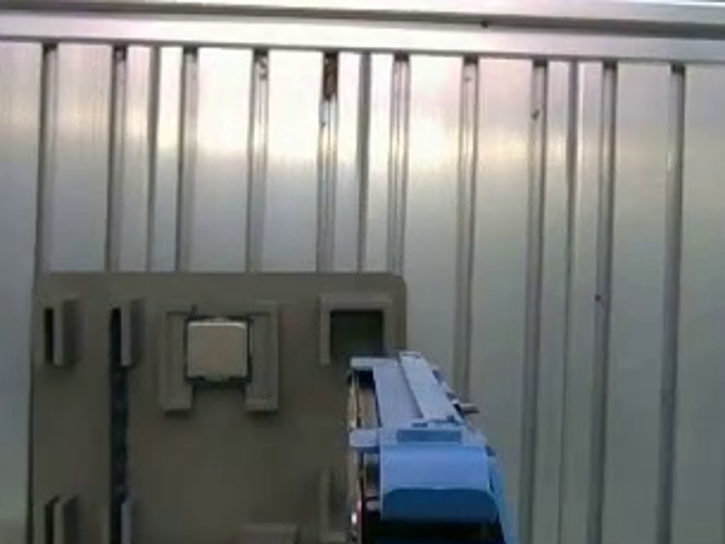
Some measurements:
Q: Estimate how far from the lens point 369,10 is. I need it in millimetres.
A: 533 mm
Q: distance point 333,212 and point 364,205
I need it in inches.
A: 0.7 in
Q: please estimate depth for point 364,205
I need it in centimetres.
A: 53.6 cm
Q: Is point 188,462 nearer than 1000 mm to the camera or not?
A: yes
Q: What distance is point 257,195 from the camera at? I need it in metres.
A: 0.537 m
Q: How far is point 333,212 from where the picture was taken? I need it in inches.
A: 21.1 in
